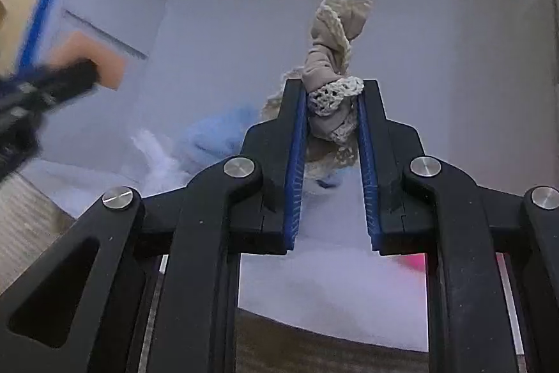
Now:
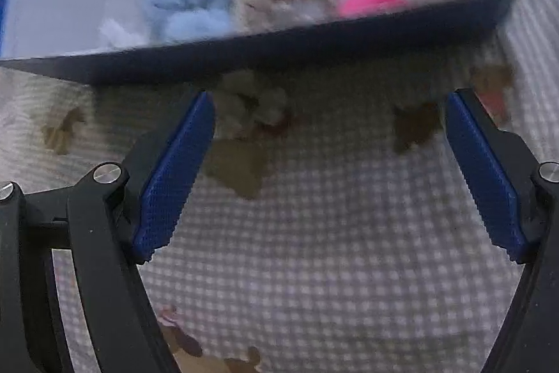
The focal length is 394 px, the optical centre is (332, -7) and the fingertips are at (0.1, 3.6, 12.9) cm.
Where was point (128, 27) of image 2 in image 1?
[167, 145]
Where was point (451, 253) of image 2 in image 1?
out of view
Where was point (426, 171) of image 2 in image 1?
out of view
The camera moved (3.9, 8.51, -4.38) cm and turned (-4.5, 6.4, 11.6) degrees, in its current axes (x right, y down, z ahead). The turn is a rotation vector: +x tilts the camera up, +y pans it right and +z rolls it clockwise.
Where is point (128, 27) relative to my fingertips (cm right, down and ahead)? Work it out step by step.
Match in image 1: (167, 145)
Lens distortion: too large to triangulate
Estimated depth ~ 30.1 cm
Right of the camera ~ -17.3 cm
Down from the camera ~ 2.9 cm
Offset = (right, down, depth) - fingertips = (-17.3, 2.9, 30.1) - (0.1, 3.6, 12.9) = (-17.4, -0.7, 17.2) cm
Between the fingers? no
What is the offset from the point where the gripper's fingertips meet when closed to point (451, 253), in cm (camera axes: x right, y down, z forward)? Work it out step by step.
Match in image 1: out of view, so can't triangulate
Estimated depth ~ 14.0 cm
Right of the camera ~ 5.2 cm
Down from the camera ~ 11.4 cm
Offset = (right, down, depth) - fingertips = (5.2, 11.4, 14.0) - (0.1, 3.6, 12.9) = (5.1, 7.8, 1.1) cm
Between the fingers? no
